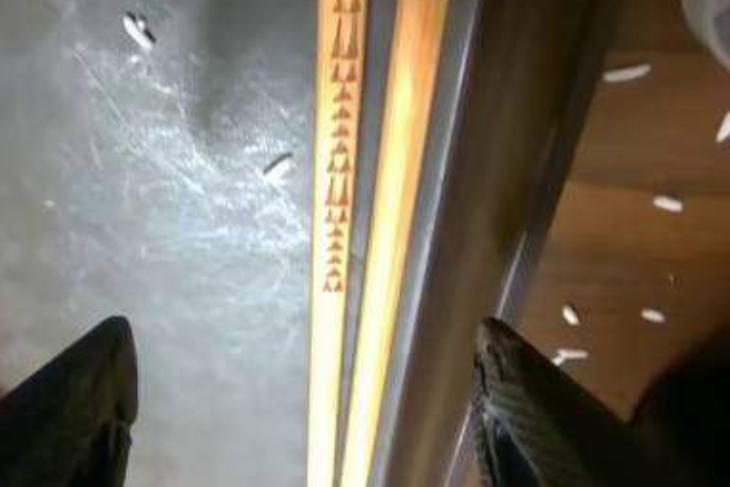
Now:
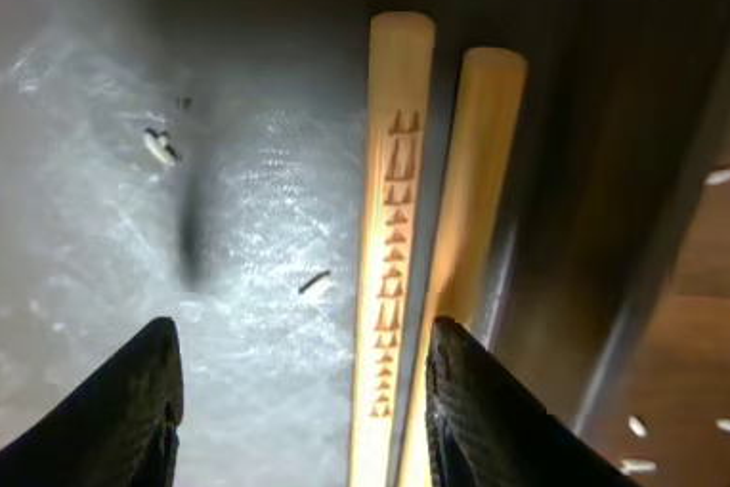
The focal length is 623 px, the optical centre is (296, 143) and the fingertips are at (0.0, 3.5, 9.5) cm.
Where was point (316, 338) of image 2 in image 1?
[279, 219]
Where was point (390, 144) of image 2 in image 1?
[335, 23]
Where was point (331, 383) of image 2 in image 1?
[293, 263]
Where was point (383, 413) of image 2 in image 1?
[335, 287]
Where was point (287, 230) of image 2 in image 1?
[252, 111]
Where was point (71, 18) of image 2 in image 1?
out of view
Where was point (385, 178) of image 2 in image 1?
[331, 56]
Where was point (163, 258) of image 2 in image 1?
[142, 138]
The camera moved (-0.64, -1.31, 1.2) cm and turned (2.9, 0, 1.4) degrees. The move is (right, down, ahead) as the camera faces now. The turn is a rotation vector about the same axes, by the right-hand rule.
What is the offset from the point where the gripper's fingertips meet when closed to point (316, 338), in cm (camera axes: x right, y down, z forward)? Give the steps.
In image 1: (279, 219)
Lens distortion: small
Corrected for the turn = (279, 219) rotated by (-2.9, 0, -1.4) degrees = (281, 252)
Shift in y = 252 − 338 = -86 px
Pixels from centre = 252 − 143 = 109 px
Depth = (focal length × move down − pixels from centre × move ahead) ÷ shift = (623 × (-1.31) − 109 × 1.2) ÷ (-86) = (-816.13 − 130.8) ÷ (-86) = -946.93 ÷ (-86) = 11.0 cm
Right of the camera = (x − centre x) × depth ÷ focal length = (316 − 296) × 11.0 ÷ 623 = 0.4 cm
Down from the camera = (y − centre y) × depth ÷ focal length = (338 − 143) × 11.0 ÷ 623 = 3.4 cm
From the fingertips = (right, down, depth) − fingertips = (0.4, 3.4, 11.0) − (0.0, 3.5, 9.5) = (0.4, -0.1, 1.5) cm
Would closing now pinch that exact spot? maybe
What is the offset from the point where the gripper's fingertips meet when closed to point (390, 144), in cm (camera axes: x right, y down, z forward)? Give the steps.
In image 1: (335, 23)
Lens distortion: small
Corrected for the turn = (335, 23) rotated by (-2.9, 0, -1.4) degrees = (332, 55)
Shift in y = 55 − 144 = -89 px
Pixels from centre = 55 − 143 = -88 px
Depth = (focal length × move down − pixels from centre × move ahead) ÷ shift = (623 × (-1.31) − (-88) × 1.2) ÷ (-89) = (-816.13 − (-105.6)) ÷ (-89) = -710.53 ÷ (-89) = 8.0 cm
Right of the camera = (x − centre x) × depth ÷ focal length = (390 − 296) × 8.0 ÷ 623 = 1.2 cm
Down from the camera = (y − centre y) × depth ÷ focal length = (144 − 143) × 8.0 ÷ 623 = 0.0 cm
From the fingertips = (right, down, depth) − fingertips = (1.2, 0.0, 8.0) − (0.0, 3.5, 9.5) = (1.2, -3.5, -1.5) cm
Would closing now pinch that exact spot? no
